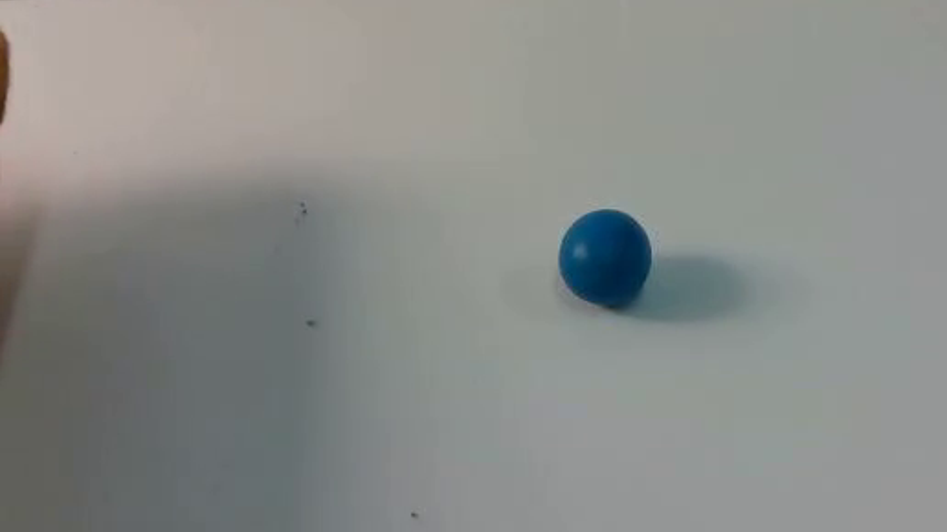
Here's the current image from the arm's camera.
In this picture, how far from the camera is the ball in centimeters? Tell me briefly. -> Estimated at 50.2 centimetres.
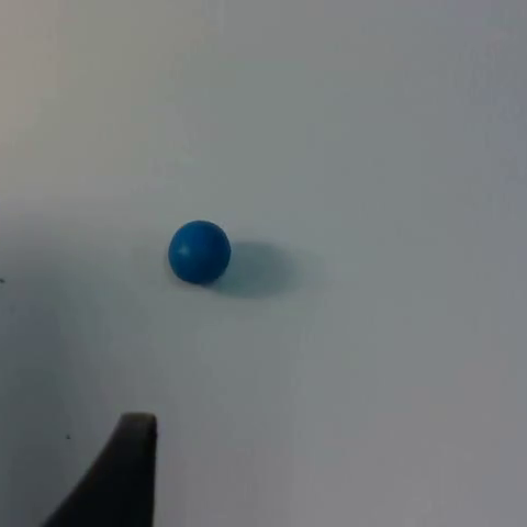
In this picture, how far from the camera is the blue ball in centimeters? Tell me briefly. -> Estimated at 44.3 centimetres.
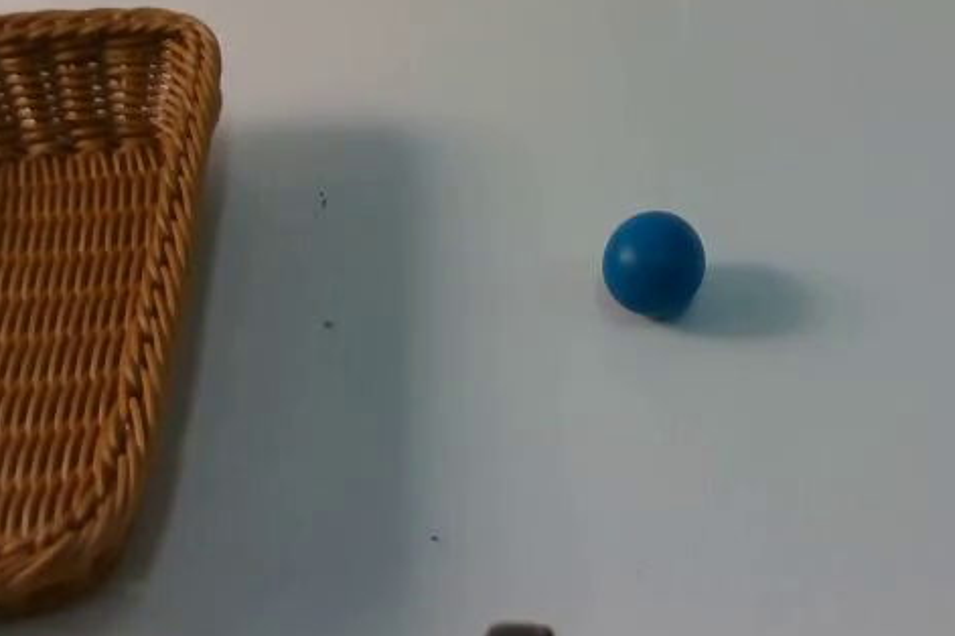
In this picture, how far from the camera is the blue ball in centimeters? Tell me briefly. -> Estimated at 50.2 centimetres.
